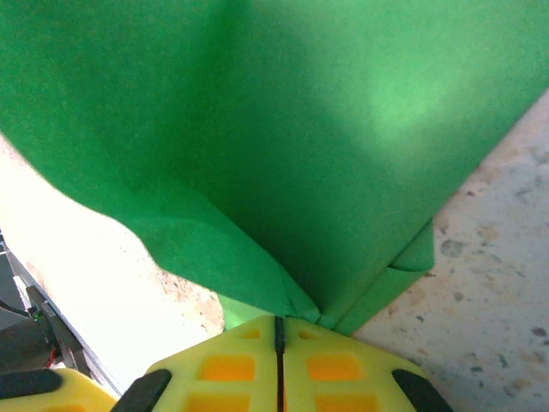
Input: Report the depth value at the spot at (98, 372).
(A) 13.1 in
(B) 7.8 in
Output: (A) 13.1 in
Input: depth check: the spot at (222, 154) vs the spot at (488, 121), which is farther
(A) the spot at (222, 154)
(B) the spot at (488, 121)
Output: (A) the spot at (222, 154)
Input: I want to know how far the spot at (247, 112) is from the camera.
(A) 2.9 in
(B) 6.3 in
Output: (A) 2.9 in
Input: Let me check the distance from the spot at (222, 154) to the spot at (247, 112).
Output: 0.5 in
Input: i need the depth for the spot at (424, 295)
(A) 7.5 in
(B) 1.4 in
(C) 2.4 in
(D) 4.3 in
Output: (C) 2.4 in
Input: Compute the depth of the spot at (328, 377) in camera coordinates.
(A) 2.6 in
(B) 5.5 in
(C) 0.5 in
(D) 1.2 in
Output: (A) 2.6 in
